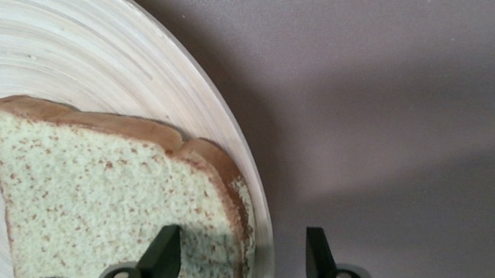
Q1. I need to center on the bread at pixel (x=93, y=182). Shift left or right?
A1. Left

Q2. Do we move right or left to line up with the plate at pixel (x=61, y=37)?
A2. Left

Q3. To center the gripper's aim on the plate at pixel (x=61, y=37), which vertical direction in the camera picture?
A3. Up

